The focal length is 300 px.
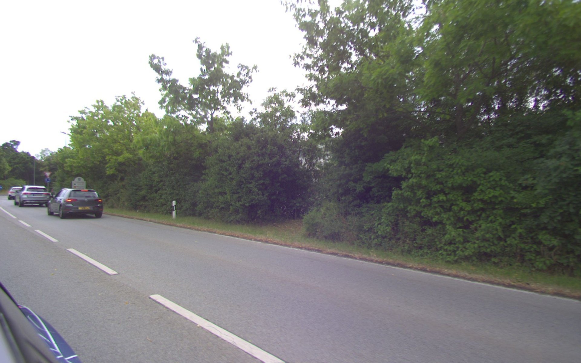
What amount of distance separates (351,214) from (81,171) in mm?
24931

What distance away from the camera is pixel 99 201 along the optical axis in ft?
48.4

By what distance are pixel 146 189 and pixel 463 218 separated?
57.2 ft

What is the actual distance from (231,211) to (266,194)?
6.12ft

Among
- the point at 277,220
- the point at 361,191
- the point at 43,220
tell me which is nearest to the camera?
the point at 361,191

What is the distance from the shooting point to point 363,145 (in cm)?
927

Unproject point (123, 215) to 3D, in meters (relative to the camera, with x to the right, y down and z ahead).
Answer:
(-9.58, 2.02, 17.84)

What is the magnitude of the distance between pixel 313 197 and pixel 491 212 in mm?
9010

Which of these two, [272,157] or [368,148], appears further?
[272,157]

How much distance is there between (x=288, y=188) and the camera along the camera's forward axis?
1390cm

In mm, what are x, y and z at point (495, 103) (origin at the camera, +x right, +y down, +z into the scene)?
(7129, -2538, 10285)

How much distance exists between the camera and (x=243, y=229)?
504 inches

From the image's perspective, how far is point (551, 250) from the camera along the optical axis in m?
5.67

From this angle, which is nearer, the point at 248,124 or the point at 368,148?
the point at 368,148

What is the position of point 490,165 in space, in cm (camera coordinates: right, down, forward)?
(432, -32, 637)

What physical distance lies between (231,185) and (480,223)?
9.21 metres

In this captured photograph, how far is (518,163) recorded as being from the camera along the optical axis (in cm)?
662

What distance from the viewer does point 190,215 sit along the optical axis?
1536 cm

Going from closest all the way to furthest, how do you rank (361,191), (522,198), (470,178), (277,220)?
1. (522,198)
2. (470,178)
3. (361,191)
4. (277,220)

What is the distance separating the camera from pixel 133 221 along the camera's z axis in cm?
1505

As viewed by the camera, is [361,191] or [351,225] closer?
[351,225]

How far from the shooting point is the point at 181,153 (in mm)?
15741

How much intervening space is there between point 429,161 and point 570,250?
276cm
